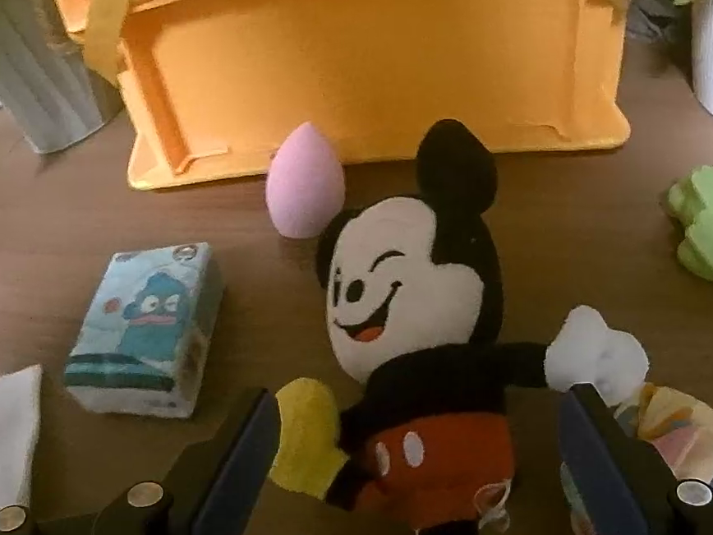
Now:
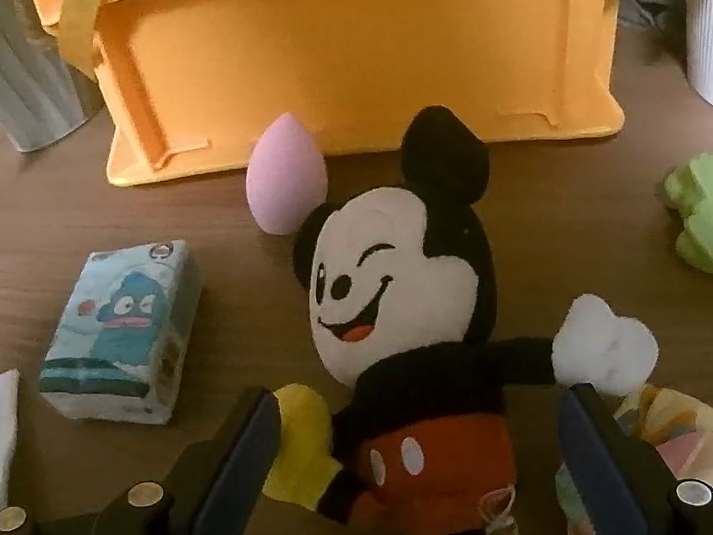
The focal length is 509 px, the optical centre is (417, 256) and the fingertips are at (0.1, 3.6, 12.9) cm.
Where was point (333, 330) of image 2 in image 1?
[347, 331]
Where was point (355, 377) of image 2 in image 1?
[367, 374]
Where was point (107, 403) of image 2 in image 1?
[132, 397]
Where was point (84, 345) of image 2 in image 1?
[110, 341]
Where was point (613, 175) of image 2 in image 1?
[618, 185]
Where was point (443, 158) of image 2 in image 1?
[454, 168]
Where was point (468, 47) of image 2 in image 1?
[481, 61]
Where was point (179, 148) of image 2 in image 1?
[200, 153]
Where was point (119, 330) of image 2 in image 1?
[145, 327]
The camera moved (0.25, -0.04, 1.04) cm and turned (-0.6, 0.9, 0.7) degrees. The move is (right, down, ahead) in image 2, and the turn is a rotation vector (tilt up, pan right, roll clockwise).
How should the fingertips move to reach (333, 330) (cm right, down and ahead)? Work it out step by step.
Match in image 1: (347, 331)
Lens distortion: too large to triangulate
Depth ≈ 13.9 cm
Right of the camera = (x − centre x) × depth ÷ focal length = (333 − 417) × 13.9 ÷ 509 = -2.3 cm
Down from the camera = (y − centre y) × depth ÷ focal length = (330 − 256) × 13.9 ÷ 509 = 2.0 cm
Offset = (right, down, depth) − fingertips = (-2.3, 2.0, 13.9) − (0.1, 3.6, 12.9) = (-2.4, -1.6, 1.0) cm
Is that point where the fingertips would close? maybe
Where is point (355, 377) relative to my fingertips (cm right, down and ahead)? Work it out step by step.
Match in image 1: (367, 374)
Lens distortion: too large to triangulate
Depth ≈ 13.5 cm
Right of the camera = (x − centre x) × depth ÷ focal length = (355 − 417) × 13.5 ÷ 509 = -1.6 cm
Down from the camera = (y − centre y) × depth ÷ focal length = (377 − 256) × 13.5 ÷ 509 = 3.2 cm
Offset = (right, down, depth) − fingertips = (-1.6, 3.2, 13.5) − (0.1, 3.6, 12.9) = (-1.7, -0.4, 0.6) cm
Is that point where the fingertips would close? maybe
